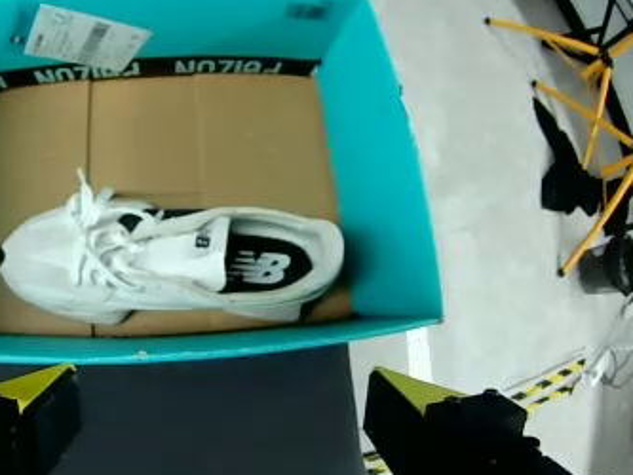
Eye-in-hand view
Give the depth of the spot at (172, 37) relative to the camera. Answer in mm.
326 mm

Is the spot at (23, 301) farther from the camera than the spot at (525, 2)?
no

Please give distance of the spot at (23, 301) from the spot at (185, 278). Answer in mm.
188 mm

